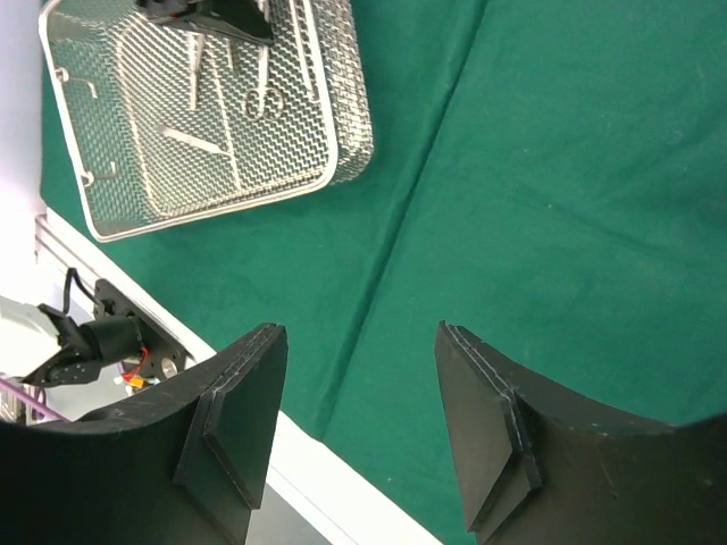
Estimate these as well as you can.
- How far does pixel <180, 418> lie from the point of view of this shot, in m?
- 0.069 m
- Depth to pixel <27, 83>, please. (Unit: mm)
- 634 mm
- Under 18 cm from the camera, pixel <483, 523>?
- Yep
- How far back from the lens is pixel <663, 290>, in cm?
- 26.3 cm
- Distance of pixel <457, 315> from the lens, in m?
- 0.341 m
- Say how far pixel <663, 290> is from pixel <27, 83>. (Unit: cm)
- 80.6 cm
